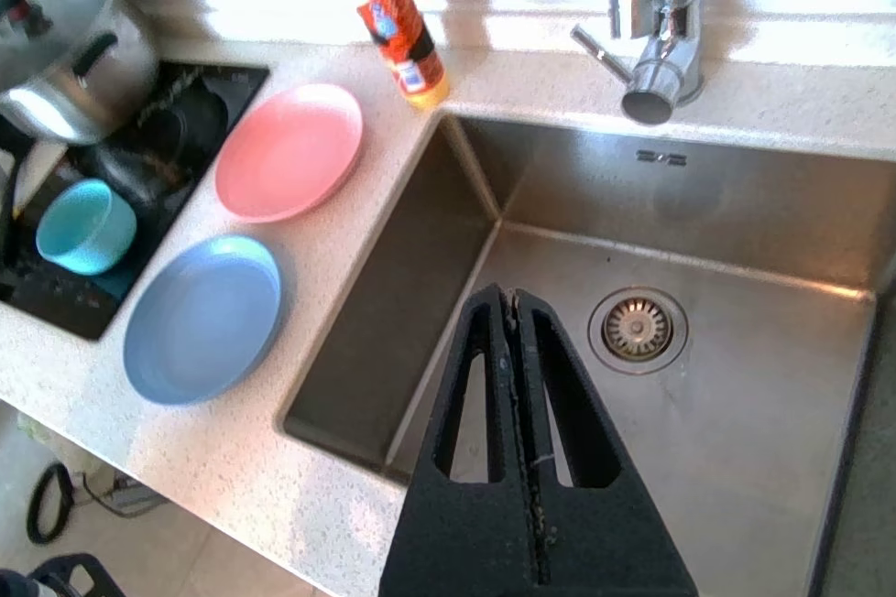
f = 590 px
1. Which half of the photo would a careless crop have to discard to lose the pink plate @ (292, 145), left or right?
left
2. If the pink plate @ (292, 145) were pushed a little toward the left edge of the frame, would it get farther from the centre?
yes
